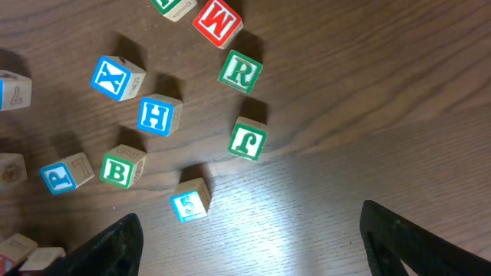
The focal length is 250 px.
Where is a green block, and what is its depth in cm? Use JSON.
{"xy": [241, 71], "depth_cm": 21.1}
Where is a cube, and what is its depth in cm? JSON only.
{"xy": [192, 198], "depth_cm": 24.5}
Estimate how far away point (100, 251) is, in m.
0.070
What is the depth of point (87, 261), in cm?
6.5
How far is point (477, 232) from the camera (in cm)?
27.3
